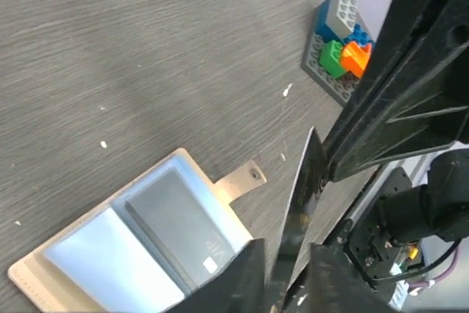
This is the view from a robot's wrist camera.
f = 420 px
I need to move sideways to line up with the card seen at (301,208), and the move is 0.6 centimetres to the right.
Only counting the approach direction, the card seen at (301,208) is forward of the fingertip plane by 1.5 centimetres.
